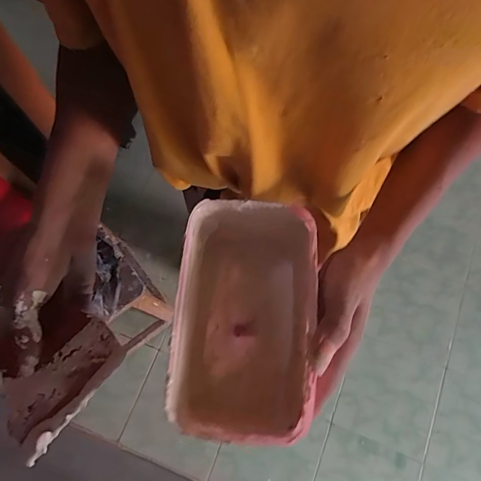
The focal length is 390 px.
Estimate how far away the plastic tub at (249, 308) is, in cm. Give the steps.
Edges: (257, 201), (235, 442)
Physical size ~ 21.2 cm
Apparent size = sqrt((257 - 235)**2 + (442 - 201)**2) = 242 px
Distance from the camera = focal length * physical size / apparent size = 390 * 21.2 / 242 = 34.2 cm
